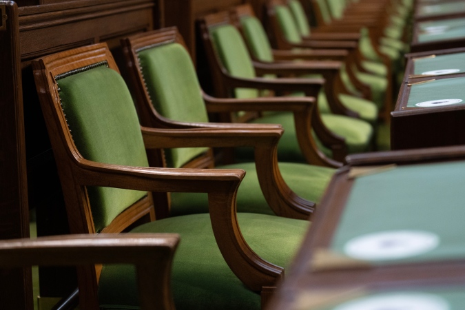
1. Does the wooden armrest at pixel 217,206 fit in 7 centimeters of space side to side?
Yes
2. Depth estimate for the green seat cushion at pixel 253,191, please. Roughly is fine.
Approx. 296 centimeters
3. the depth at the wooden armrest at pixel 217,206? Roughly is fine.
Approx. 243 centimeters
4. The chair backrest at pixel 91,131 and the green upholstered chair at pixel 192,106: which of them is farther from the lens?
The green upholstered chair
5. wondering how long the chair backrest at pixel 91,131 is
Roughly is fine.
Approx. 42 centimeters
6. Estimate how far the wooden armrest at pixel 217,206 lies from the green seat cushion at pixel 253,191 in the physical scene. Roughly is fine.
Approx. 54 centimeters
